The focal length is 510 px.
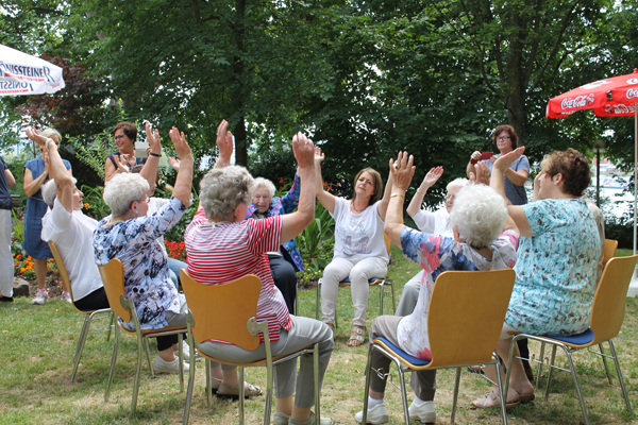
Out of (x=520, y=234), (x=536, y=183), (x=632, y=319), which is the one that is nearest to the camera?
(x=520, y=234)

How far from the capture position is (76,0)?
10.2 meters

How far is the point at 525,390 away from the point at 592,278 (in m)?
0.80

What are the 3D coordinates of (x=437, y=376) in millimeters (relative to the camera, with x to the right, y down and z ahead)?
(835, 1157, 3576)

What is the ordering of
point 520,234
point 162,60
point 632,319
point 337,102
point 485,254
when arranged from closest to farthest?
point 485,254 < point 520,234 < point 632,319 < point 162,60 < point 337,102

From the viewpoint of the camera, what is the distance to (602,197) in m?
12.6

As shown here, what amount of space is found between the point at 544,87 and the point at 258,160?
708 cm

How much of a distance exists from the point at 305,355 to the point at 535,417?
56.3 inches

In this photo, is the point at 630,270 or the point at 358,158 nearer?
the point at 630,270

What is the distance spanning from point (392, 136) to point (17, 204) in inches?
291

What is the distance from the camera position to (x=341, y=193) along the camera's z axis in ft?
39.3

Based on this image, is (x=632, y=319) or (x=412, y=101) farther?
(x=412, y=101)

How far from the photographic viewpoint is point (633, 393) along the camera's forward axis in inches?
127

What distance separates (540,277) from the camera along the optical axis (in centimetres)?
271

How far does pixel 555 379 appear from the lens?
11.5 ft

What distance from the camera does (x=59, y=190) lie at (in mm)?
3402

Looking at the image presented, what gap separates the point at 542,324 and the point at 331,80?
8312 millimetres

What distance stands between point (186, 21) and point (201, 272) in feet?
28.8

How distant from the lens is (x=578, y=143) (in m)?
12.3

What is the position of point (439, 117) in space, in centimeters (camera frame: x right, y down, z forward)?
(265, -209, 1116)

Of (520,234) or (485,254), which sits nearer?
(485,254)

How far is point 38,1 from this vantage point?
15547 millimetres

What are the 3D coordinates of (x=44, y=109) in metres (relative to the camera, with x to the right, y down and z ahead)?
(-6.31, -2.35, 11.65)
